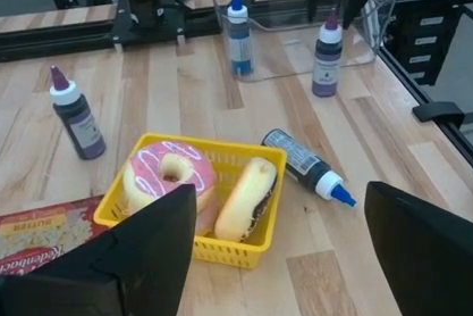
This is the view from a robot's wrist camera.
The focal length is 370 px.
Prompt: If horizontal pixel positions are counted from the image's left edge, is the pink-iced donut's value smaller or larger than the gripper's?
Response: smaller

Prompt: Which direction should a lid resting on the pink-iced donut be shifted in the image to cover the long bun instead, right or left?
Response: right

